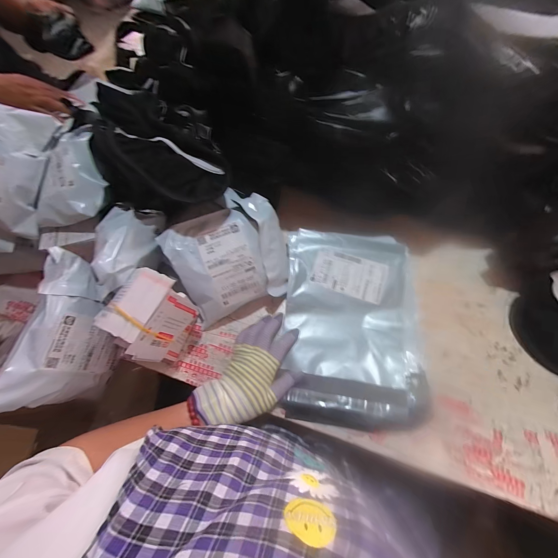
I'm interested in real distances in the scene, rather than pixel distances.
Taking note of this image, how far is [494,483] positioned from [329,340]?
0.973 feet

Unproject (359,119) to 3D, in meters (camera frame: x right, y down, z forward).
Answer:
(0.123, -0.241, 0.401)

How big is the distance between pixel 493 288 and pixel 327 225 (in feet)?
1.075

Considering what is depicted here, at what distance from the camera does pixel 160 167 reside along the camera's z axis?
395 mm

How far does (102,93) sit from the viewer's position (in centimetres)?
42.0

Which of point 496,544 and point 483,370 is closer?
point 483,370

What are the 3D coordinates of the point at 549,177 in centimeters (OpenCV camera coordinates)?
(44.1, -16.4, 43.0)

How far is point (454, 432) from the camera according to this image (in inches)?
15.66

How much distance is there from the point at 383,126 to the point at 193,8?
30.9 centimetres

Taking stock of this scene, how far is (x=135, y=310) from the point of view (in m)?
0.318

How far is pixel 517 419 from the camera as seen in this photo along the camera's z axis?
410 mm

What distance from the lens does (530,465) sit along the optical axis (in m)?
0.386

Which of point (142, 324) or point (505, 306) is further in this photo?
point (505, 306)

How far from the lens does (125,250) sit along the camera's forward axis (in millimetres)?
380

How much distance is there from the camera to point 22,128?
0.412 metres

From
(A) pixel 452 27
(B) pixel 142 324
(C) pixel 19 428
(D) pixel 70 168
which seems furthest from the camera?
(C) pixel 19 428

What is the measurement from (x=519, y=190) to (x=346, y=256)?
0.307m

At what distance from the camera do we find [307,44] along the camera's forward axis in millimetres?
436

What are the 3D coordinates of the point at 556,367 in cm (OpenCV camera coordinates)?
(46.1, 14.7, 43.9)

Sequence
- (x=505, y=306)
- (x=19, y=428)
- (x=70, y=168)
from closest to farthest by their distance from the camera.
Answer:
(x=70, y=168)
(x=505, y=306)
(x=19, y=428)

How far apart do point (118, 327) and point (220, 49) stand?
421 mm

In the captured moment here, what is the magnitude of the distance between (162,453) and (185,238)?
0.280 m

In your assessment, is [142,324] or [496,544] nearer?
[142,324]
